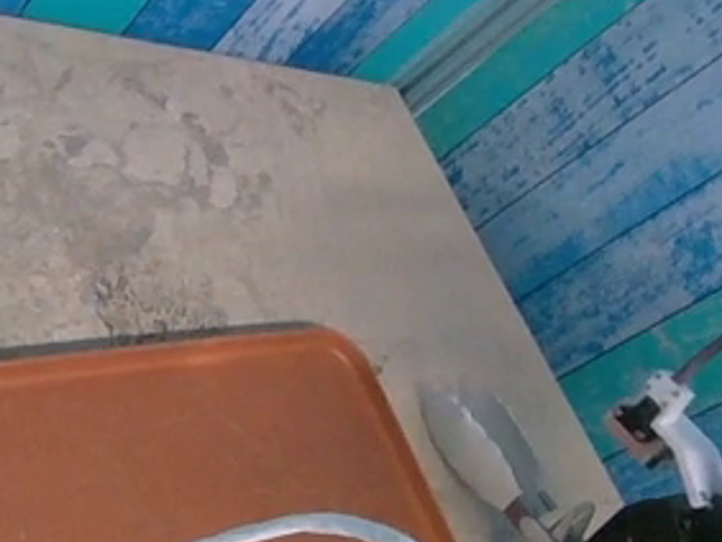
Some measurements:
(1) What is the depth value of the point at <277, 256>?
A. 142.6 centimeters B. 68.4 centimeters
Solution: B. 68.4 centimeters
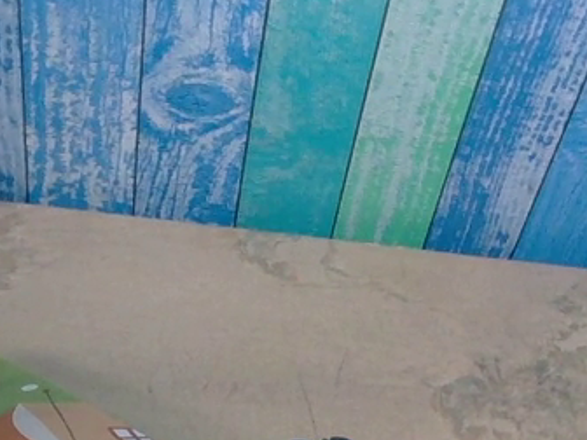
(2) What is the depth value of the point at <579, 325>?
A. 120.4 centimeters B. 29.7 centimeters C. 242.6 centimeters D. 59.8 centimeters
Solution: D. 59.8 centimeters
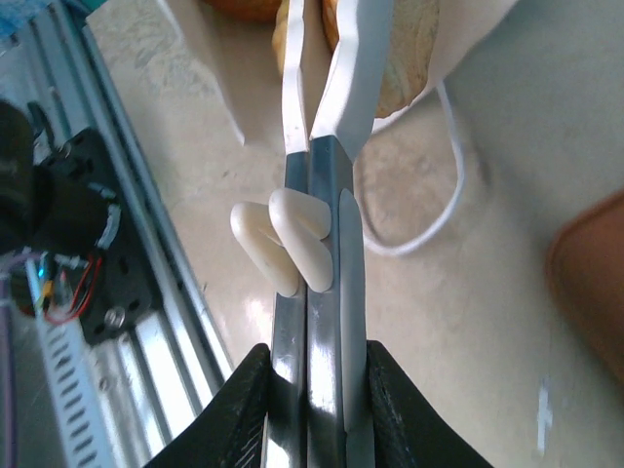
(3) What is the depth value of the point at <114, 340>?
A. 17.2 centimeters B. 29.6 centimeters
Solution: B. 29.6 centimeters
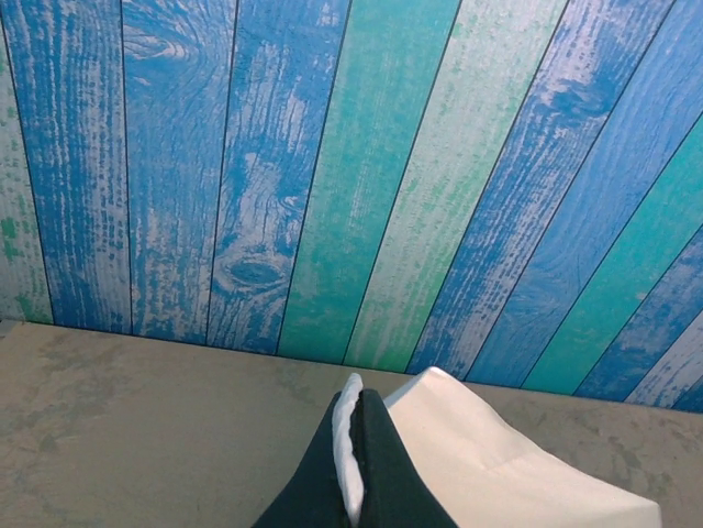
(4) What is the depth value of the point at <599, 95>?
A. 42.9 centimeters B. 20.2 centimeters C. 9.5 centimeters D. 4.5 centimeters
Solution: A. 42.9 centimeters
